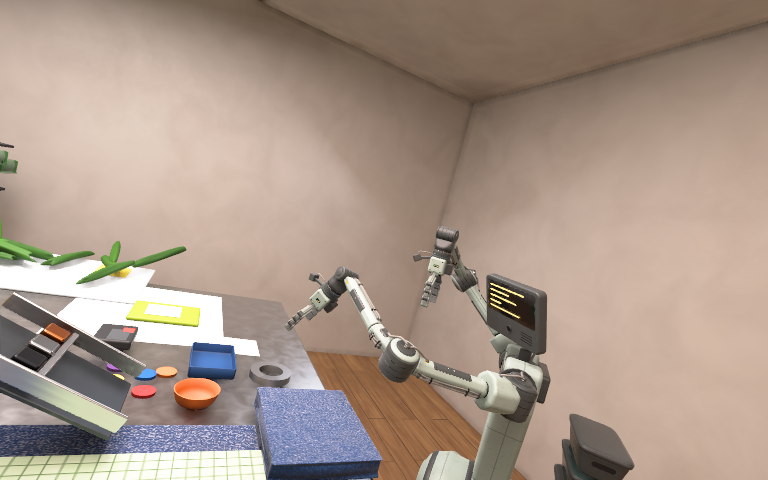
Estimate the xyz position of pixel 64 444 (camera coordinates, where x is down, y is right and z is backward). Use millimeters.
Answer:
(392, -612, -720)

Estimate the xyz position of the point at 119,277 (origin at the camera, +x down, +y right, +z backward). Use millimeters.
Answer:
(174, -1229, -1746)

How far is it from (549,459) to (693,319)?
3.932 feet

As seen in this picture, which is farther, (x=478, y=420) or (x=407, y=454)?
(x=478, y=420)

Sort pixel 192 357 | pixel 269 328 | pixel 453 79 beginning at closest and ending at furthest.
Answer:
1. pixel 192 357
2. pixel 269 328
3. pixel 453 79

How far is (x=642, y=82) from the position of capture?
232.5 centimetres

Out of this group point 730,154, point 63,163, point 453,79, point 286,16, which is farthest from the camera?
point 453,79

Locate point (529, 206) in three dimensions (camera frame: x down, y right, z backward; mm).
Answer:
(-261, 1133, -2925)

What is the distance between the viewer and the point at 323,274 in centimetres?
352.2

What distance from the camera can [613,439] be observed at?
113.0 cm

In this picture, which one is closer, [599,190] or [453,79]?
[599,190]

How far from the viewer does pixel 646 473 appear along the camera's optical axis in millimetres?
1870

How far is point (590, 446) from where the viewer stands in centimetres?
104.4

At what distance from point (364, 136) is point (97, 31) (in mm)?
2057

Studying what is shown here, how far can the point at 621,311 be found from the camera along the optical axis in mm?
2143

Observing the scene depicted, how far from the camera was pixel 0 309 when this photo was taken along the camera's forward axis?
1.19 meters

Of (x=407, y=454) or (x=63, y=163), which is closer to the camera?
(x=407, y=454)

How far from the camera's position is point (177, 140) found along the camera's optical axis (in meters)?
2.88

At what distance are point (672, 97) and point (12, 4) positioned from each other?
4086 mm

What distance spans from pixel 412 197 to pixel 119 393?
3.18 meters

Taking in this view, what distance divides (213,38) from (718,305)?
358.9 centimetres

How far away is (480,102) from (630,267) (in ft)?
7.56

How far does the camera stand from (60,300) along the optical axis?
1367 millimetres
